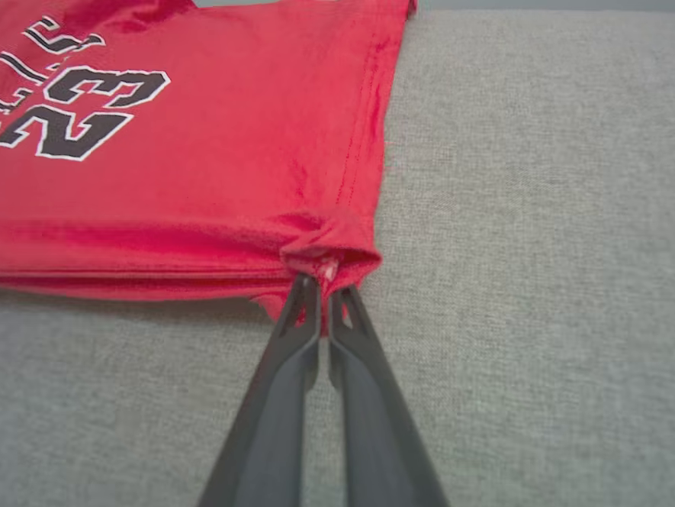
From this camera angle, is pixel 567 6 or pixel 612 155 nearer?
pixel 612 155

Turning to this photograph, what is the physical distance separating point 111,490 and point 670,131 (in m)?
0.27

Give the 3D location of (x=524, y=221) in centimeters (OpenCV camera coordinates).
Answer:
(7.5, -1.3, 15.7)

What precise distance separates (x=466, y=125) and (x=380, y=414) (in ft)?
0.53

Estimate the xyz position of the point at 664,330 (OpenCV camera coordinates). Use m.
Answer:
(0.110, 0.026, 0.132)

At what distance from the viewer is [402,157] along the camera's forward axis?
17.8cm

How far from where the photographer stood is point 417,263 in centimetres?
14.9

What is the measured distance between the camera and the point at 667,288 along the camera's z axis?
0.14 meters

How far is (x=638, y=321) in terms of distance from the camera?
134mm

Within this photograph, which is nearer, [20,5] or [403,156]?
[403,156]

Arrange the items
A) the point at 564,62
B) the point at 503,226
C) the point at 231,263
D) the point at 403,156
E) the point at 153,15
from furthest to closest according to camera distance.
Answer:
the point at 153,15, the point at 564,62, the point at 403,156, the point at 503,226, the point at 231,263

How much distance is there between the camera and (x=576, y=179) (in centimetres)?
16.6

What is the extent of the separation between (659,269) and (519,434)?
8.3 centimetres

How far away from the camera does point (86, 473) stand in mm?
121

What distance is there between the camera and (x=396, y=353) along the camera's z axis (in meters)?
0.13

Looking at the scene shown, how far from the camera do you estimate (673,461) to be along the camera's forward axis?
11.3cm

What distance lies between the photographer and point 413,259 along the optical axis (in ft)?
0.49

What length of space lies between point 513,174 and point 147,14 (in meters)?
0.29

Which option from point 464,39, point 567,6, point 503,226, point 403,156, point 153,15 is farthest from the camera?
point 567,6

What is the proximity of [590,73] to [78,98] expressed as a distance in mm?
300

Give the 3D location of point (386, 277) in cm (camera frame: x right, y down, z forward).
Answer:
(1.9, 0.9, 14.7)

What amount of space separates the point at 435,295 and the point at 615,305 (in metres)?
0.06

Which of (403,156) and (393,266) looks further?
(403,156)
